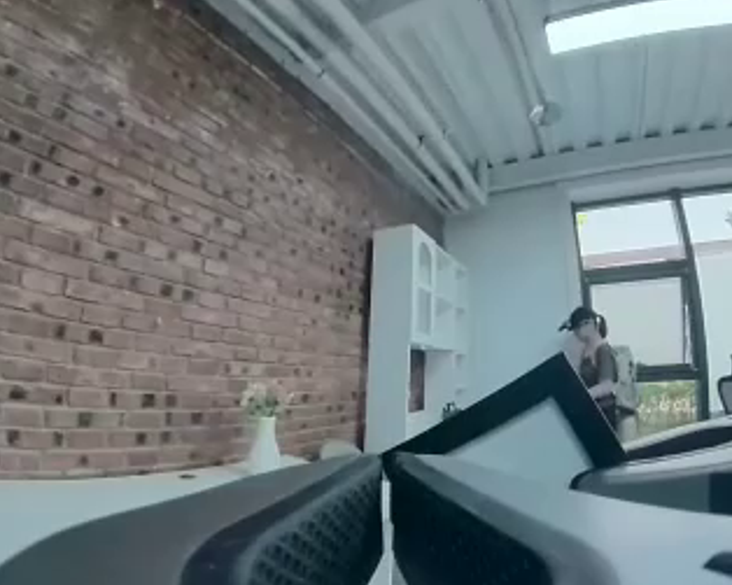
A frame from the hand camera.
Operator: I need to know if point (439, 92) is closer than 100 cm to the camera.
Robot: no
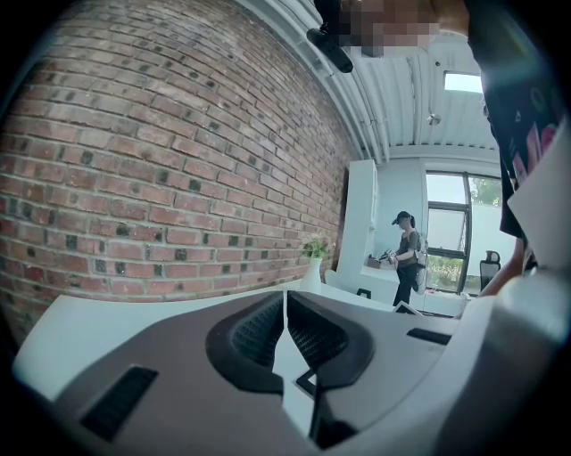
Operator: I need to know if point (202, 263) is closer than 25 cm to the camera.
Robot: no
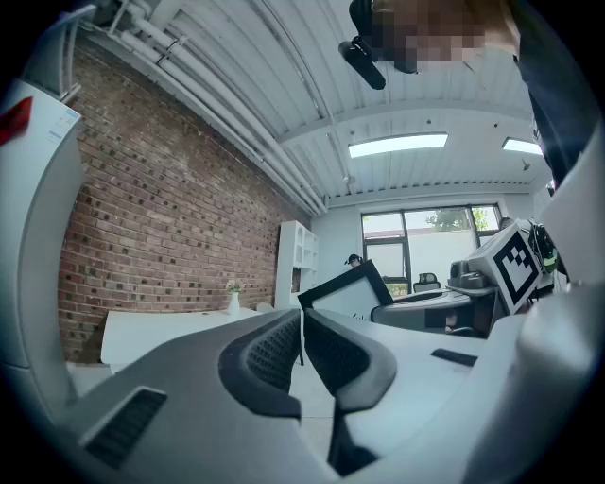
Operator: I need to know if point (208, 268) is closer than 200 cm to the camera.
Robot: yes
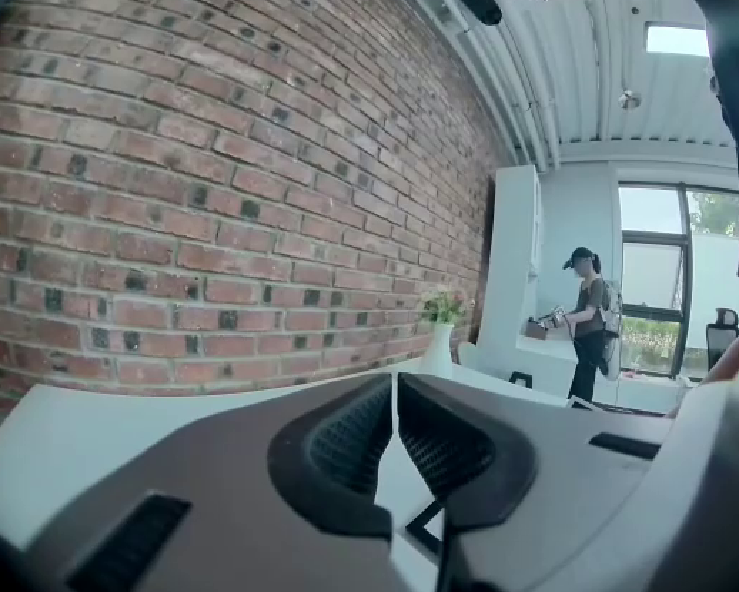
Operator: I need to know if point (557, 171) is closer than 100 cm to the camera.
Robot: no
